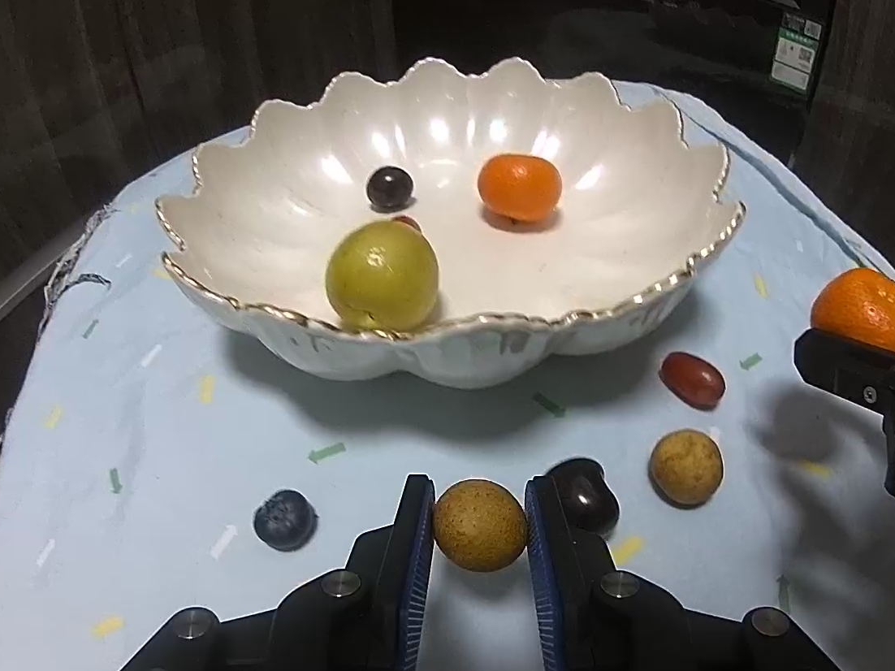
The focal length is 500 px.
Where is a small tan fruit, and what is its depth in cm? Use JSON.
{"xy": [478, 525], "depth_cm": 10.7}
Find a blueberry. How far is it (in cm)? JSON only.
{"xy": [284, 518], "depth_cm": 15.5}
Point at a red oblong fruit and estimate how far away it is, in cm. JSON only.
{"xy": [692, 380], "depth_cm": 19.2}
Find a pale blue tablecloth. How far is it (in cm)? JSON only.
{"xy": [161, 430], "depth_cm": 19.1}
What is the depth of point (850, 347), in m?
0.120
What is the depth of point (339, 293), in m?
0.191
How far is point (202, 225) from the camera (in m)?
0.217
